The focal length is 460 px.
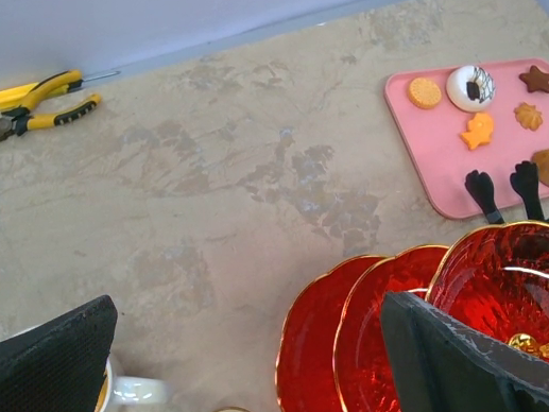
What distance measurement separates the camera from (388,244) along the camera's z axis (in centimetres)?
54.0

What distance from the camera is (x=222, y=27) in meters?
0.62

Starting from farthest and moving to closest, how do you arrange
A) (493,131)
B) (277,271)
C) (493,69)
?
(493,69) > (493,131) > (277,271)

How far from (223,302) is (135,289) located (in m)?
0.09

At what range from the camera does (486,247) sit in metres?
0.28

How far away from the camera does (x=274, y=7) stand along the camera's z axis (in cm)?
63.9

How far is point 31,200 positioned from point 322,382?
351 millimetres

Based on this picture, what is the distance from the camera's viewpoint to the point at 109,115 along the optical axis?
53.5cm

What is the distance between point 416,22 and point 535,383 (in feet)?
2.36

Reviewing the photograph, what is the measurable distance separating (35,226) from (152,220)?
0.12 meters

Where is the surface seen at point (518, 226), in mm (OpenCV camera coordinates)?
(153, 13, 282)

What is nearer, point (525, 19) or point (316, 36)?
point (316, 36)

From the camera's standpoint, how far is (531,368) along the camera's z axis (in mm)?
83

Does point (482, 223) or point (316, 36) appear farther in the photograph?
point (316, 36)

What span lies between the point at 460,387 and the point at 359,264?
395mm

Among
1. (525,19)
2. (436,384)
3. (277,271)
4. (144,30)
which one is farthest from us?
(525,19)

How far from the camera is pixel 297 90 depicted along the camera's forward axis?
604 mm

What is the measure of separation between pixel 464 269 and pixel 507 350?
0.629ft

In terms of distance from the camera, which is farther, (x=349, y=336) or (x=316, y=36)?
(x=316, y=36)

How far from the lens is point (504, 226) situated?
280 millimetres

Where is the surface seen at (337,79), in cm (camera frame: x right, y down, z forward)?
(8.5, -17.1, 62.5)

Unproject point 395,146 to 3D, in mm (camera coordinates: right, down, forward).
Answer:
(159, -78, 600)

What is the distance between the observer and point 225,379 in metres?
0.44
